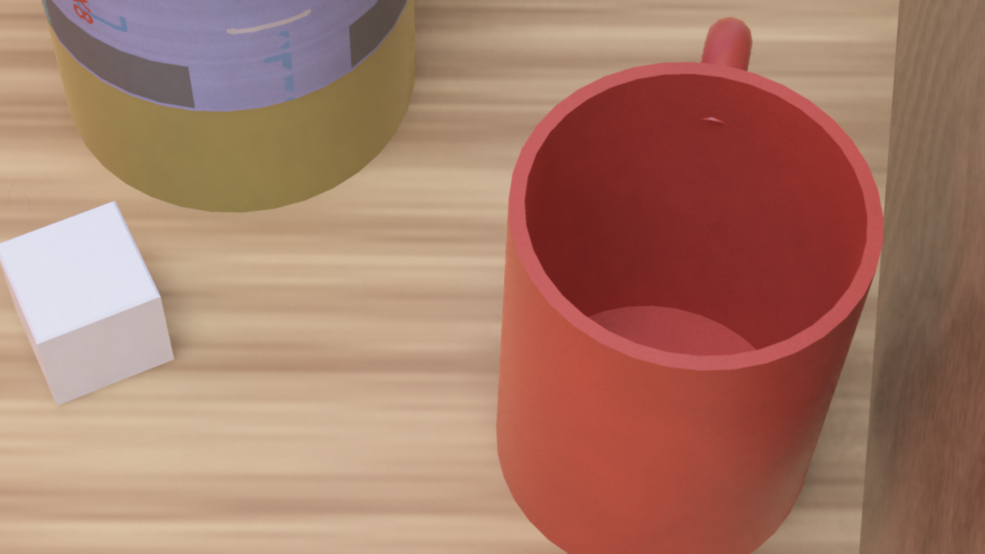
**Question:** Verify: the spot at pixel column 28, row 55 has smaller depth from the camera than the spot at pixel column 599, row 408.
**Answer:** No

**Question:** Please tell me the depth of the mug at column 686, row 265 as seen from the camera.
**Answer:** ~447 mm

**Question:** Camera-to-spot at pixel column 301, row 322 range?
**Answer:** ~463 mm

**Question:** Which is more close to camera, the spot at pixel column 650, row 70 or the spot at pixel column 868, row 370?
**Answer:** The spot at pixel column 650, row 70

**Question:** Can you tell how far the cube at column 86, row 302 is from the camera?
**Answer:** ~432 mm

